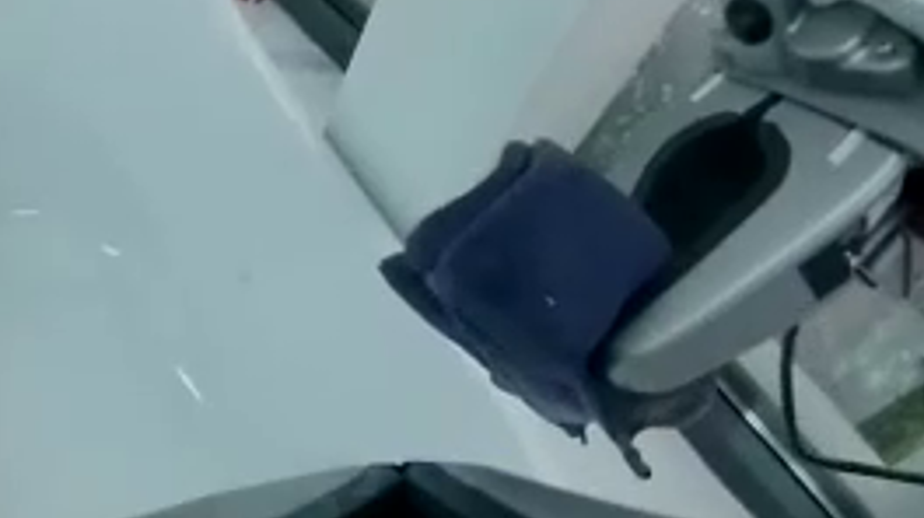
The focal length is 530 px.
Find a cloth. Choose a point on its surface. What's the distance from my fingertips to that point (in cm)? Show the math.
Where the fingertips would meet: at (440, 460), depth ≈ 11.0 cm
Cloth: at (540, 257), depth ≈ 14.3 cm
Ahead = object depth - fingertip depth = 14.3 - 11.0 = 3.3 cm
Right of the fingertips ≈ 3.0 cm
Down from the fingertips ≈ -4.2 cm
Distance = sqrt(ahead^2 + right^2 + down^2) = sqrt(3.3^2 + 3.0^2 + (-4.2)^2) = 6.1 cm
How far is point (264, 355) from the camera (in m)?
0.682
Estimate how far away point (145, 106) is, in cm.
71.1
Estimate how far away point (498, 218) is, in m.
0.142
